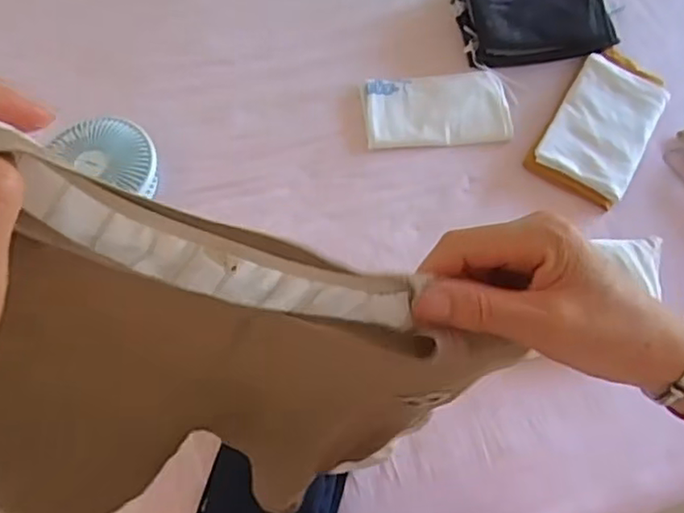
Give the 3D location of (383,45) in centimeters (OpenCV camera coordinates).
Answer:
(7.7, -39.0, 114.7)

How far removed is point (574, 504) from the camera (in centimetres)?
86.4

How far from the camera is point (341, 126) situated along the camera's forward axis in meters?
1.082

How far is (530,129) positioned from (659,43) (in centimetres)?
38.5

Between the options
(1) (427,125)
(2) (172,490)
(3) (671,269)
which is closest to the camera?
(2) (172,490)

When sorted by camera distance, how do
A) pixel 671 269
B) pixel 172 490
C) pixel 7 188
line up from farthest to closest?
pixel 671 269 → pixel 172 490 → pixel 7 188

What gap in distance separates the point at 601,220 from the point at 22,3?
111.9 cm

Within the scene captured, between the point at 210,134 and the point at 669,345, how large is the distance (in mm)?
944

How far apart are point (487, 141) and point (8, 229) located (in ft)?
3.064

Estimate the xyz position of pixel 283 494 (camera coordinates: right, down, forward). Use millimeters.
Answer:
(-54, 219, 591)

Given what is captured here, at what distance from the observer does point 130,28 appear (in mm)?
1211

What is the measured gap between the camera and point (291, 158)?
3.497 ft

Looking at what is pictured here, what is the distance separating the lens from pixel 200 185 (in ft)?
3.447

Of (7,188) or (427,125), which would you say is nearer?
(7,188)

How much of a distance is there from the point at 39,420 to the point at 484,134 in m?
0.848

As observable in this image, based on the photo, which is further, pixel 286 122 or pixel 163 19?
pixel 163 19

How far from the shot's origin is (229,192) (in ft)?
3.426

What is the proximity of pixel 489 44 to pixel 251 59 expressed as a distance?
0.435 m

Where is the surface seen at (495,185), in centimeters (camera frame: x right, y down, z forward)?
(25.3, -11.7, 102.4)

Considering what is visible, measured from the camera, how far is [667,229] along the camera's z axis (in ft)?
3.215

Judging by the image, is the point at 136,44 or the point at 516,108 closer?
the point at 516,108

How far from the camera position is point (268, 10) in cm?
121.5

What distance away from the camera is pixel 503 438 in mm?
870
